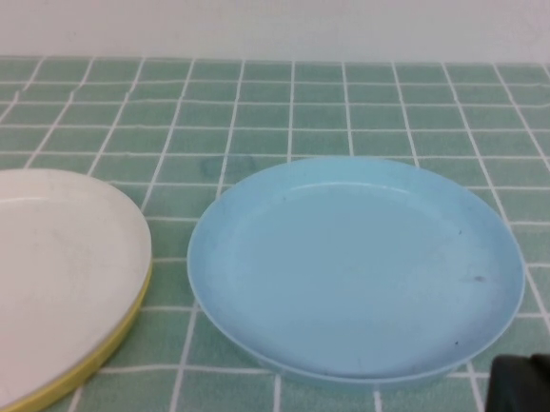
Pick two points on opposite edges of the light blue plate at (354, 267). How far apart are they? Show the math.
True size ≈ 18.6 cm
Opposite edges: (189, 248), (522, 293)
Size in pixels = sqrt((522 - 189)^2 + (293 - 248)^2) = 336 px
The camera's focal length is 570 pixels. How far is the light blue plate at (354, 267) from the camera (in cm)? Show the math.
Distance = focal length * true size / size in pixels = 570 * 18.6 / 336 = 31.6 cm
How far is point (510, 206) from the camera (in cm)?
38.8
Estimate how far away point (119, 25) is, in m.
0.516
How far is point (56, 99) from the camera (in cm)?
48.4
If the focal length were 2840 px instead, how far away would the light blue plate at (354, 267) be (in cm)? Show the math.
Distance = focal length * true size / size in pixels = 2840 * 18.6 / 336 = 157.2 cm
